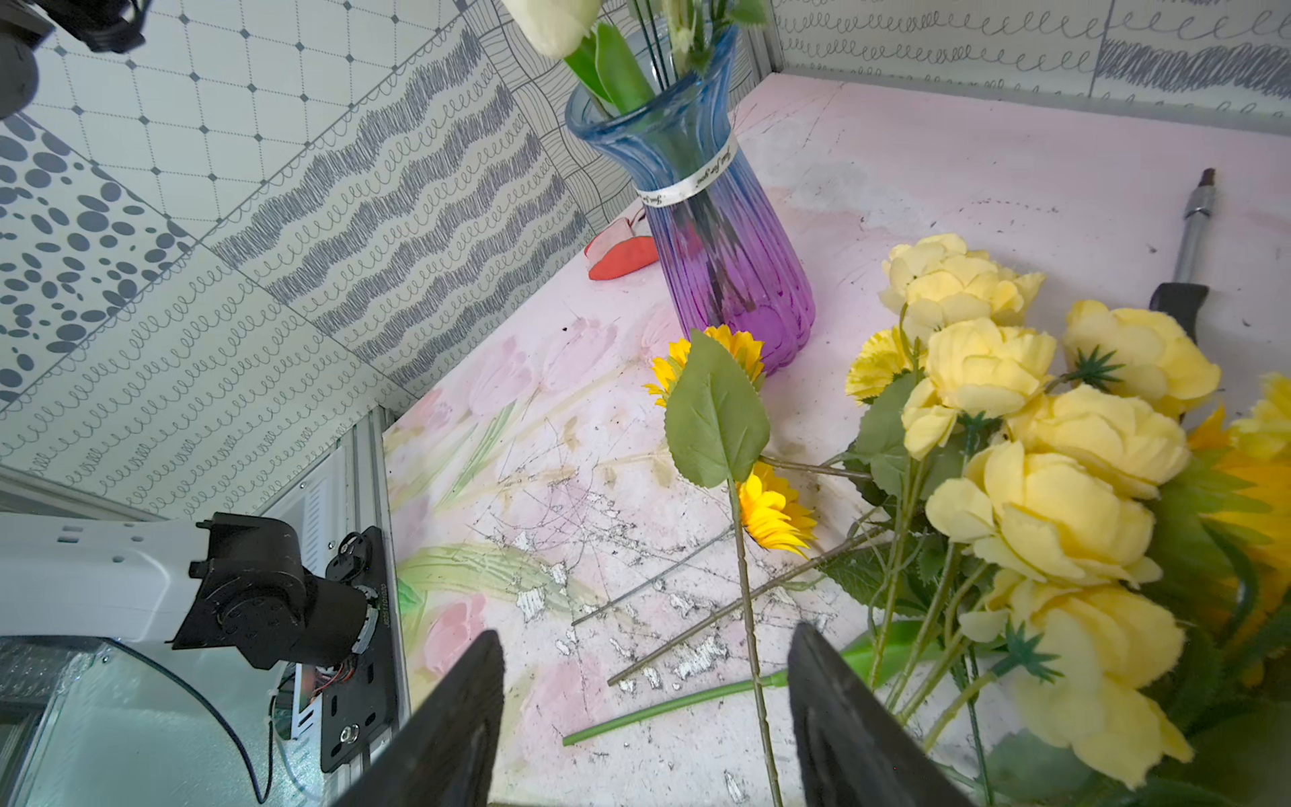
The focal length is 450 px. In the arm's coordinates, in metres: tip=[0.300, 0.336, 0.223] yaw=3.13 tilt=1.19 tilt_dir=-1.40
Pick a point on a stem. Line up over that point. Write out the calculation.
Stem: pixel (755, 668)
Where the gripper would land: (802, 740)
Offset right in the image: about -0.011 m
Offset up in the image: about 0.026 m
Image right, in the arm's axes = (cos(yaw), sin(yaw)) = (cos(3.13), sin(3.13)) = (-1.000, 0.012)
Image up, in the arm's axes = (-sin(yaw), cos(yaw)) = (-0.012, -1.000)
Move = offset right * image right + offset up * image up = -0.011 * (-1.000, 0.012) + 0.026 * (-0.012, -1.000) = (0.011, -0.026) m
New position = tip + move = (0.300, 0.336) + (0.011, -0.026) = (0.311, 0.310) m
Length of the move = sqrt(0.011^2 + (-0.026)^2) = 0.028 m
Lined up to begin with (within 0.02 m)? 0.028 >= 0.02, so no
